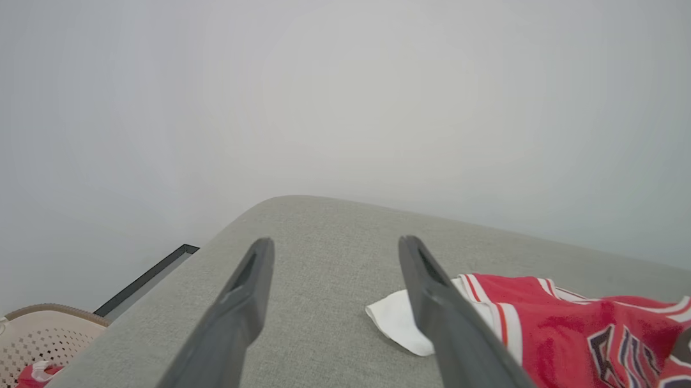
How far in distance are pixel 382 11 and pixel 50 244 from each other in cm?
73.5

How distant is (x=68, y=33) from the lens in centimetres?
51.0

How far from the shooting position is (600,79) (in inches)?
19.34

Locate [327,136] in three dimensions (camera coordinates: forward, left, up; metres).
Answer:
(0.641, 0.037, 0.117)

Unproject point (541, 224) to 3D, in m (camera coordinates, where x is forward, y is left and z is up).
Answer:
(0.602, -0.374, -0.059)

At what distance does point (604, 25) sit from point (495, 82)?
0.166m

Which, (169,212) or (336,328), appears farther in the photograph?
(169,212)

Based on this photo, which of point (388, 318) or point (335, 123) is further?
point (335, 123)

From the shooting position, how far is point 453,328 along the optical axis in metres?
0.067

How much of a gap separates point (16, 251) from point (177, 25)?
0.511 metres

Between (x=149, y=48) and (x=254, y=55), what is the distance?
25.7 cm

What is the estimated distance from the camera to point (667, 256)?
1.875ft

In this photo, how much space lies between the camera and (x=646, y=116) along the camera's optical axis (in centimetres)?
49.6

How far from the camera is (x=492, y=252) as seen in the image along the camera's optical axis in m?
0.381

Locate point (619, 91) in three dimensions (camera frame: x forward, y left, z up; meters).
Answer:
(0.492, -0.433, 0.163)

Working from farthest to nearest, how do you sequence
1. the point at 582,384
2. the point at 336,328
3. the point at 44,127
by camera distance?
1. the point at 44,127
2. the point at 336,328
3. the point at 582,384

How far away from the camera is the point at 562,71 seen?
49.9 centimetres

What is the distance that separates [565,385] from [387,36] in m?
0.525

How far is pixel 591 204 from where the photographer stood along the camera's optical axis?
56.9 cm

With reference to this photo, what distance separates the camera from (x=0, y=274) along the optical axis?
478 millimetres

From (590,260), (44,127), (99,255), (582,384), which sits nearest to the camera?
(582,384)

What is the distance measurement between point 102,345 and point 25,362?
0.476m

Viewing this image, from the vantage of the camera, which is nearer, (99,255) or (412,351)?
(412,351)
